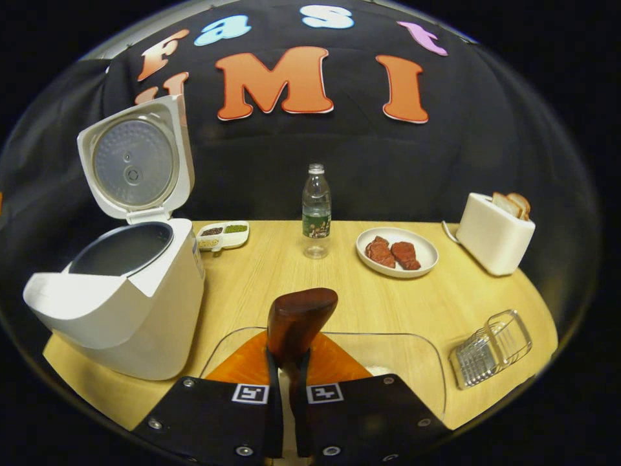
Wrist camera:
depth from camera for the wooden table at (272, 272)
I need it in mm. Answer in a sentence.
From where the picture was taken, the wooden table at (272, 272) is about 432mm away.

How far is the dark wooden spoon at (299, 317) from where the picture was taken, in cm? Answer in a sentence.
Looking through the camera, the dark wooden spoon at (299, 317) is about 8.2cm away.

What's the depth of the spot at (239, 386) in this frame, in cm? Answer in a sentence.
From where the picture was taken, the spot at (239, 386) is about 6.0cm away.

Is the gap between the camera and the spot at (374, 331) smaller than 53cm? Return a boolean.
True

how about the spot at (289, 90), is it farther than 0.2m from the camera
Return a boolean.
True

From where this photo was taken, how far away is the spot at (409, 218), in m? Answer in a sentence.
The spot at (409, 218) sits 0.712m from the camera.

